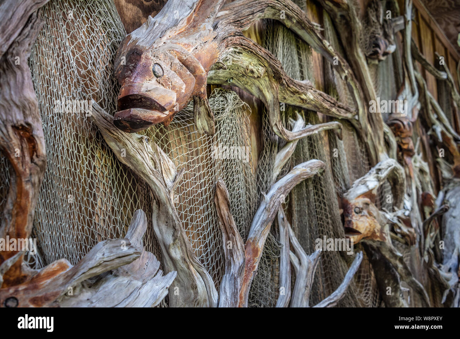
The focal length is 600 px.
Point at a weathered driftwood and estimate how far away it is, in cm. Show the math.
Position in the image: (162, 213)
Edges: (93, 101), (204, 306)
Size in the image = √((204 - 93)² + (306 - 101)²) = 233 px
Real size ≈ 60.0 cm
Distance from the camera = focal length × real size / size in the image = 600 × 60.0 / 233 = 154.5 cm
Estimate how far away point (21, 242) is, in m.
1.283
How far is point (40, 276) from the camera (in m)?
1.285
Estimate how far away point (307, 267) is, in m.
1.951
